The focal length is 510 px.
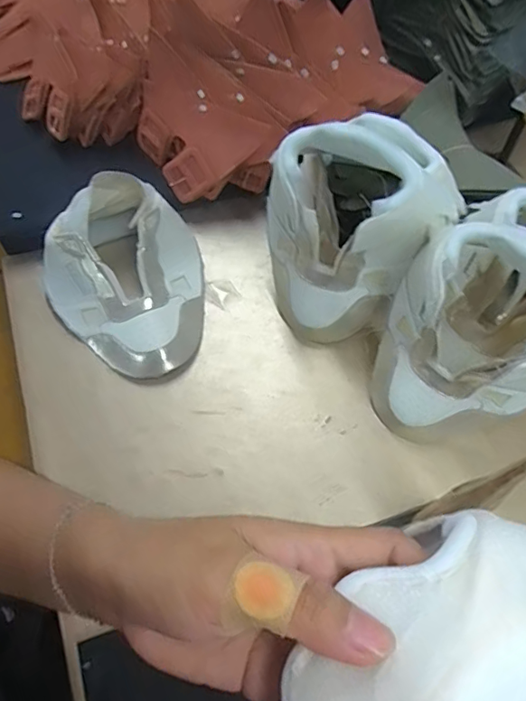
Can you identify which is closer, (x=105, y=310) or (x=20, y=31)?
(x=105, y=310)

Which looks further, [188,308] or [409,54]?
[409,54]

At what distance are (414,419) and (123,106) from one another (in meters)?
0.469

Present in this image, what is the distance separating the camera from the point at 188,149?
21.89 inches

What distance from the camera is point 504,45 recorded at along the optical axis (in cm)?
52.9

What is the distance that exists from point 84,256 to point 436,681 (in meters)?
0.452

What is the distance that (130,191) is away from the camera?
52.3cm

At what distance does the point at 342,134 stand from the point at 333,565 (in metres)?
0.325

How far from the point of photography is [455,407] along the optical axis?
44.1 cm

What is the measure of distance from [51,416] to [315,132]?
0.353m

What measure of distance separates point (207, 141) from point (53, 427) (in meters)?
0.344

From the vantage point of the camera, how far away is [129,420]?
491 mm

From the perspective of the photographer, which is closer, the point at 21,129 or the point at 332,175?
the point at 332,175

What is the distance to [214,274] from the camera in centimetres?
56.6

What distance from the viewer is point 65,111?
1.903 ft

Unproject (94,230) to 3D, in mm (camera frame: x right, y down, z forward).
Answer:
(-186, -132, 561)

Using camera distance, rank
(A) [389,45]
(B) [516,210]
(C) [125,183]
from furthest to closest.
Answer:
(A) [389,45] → (C) [125,183] → (B) [516,210]

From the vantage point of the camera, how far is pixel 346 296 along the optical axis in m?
0.488

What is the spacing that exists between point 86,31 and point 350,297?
1.546ft

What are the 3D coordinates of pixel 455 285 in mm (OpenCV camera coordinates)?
(181, -62, 478)

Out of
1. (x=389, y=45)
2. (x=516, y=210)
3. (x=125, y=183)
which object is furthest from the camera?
(x=389, y=45)

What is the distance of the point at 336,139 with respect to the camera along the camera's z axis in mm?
400

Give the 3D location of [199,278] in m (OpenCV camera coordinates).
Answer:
(-0.070, -0.079, 0.556)
